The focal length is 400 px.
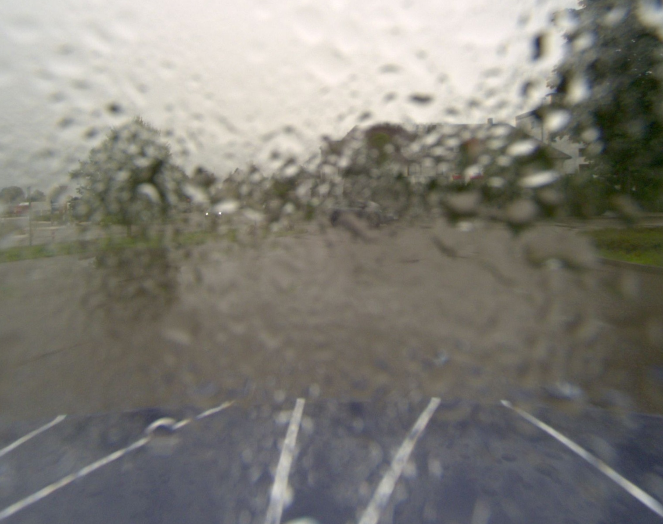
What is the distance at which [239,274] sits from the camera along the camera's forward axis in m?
8.67

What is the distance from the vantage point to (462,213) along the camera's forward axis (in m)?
32.8

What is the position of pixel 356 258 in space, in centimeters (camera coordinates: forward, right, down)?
(1064, 60, -15)

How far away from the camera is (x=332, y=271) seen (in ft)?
29.0

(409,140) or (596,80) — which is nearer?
(596,80)

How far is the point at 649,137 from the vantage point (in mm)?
9359

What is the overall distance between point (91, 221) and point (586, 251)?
4020cm

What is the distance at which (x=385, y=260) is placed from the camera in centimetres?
1042

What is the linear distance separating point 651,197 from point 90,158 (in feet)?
63.6

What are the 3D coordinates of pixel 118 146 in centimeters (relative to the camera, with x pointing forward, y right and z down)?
(1596, -919, -492)

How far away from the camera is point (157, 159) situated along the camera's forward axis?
16.4 meters

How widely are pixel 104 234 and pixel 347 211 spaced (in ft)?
52.6

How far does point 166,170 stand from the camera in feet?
56.6

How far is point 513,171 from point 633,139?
25.3 m

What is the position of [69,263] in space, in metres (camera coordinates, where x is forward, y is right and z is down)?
(10.15, -6.94, 0.05)

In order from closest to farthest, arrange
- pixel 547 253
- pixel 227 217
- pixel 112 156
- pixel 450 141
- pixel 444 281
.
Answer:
pixel 444 281 → pixel 547 253 → pixel 112 156 → pixel 227 217 → pixel 450 141

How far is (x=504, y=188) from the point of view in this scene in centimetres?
3177

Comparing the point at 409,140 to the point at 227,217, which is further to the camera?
the point at 409,140

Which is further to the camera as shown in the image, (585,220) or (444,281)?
(585,220)

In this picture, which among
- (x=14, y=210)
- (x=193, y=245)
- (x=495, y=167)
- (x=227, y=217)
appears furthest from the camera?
(x=14, y=210)

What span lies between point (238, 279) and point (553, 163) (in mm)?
60235

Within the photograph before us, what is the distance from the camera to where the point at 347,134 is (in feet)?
184

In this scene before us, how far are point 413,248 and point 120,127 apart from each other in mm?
13735
